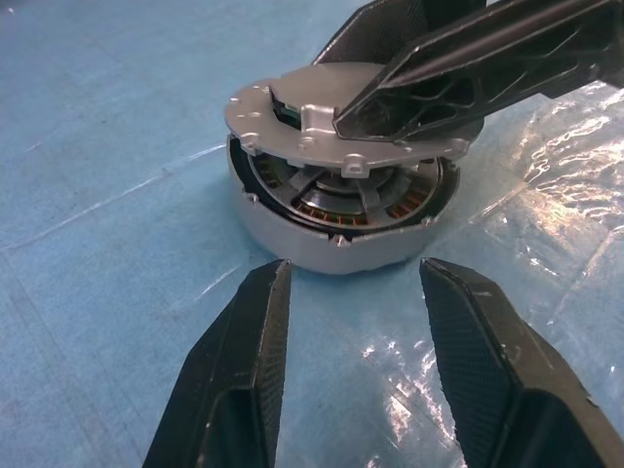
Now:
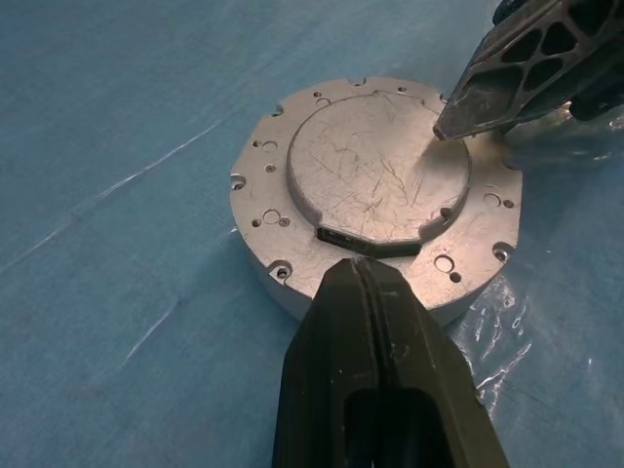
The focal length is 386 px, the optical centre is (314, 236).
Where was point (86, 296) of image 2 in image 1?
[171, 238]
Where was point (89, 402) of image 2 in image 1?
[167, 323]
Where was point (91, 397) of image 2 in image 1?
[169, 319]
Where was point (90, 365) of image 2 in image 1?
[170, 293]
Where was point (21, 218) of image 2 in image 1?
[119, 165]
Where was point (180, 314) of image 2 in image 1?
[251, 266]
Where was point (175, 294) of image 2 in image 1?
[248, 250]
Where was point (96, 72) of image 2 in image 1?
[192, 55]
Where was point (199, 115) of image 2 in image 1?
hidden
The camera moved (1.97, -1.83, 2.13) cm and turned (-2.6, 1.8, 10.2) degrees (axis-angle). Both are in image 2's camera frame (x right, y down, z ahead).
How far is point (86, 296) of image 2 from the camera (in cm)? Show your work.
Match in image 1: (171, 238)
Lens distortion: small
Corrected for the turn = (171, 238) rotated by (2.6, -1.8, -10.2) degrees = (158, 247)
Shift in x = 158 - 86 = 72 px
Pixels from centre = 158 - 314 = -156 px
Depth = (focal length · move right - pixels from centre · move ahead) / shift = (386 · 1.97 - (-156) · 2.13) / 72 = (760.42 - (-332.28)) / 72 = 1092.7 / 72 = 15.2 cm
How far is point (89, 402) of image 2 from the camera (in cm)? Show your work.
Match in image 1: (167, 323)
Lens distortion: small
Corrected for the turn = (167, 323) rotated by (2.6, -1.8, -10.2) degrees = (171, 331)
Shift in x = 171 - 89 = 82 px
Pixels from centre = 171 - 314 = -143 px
Depth = (focal length · move right - pixels from centre · move ahead) / shift = (386 · 1.97 - (-143) · 2.13) / 82 = (760.42 - (-304.59)) / 82 = 1065.01 / 82 = 13.0 cm
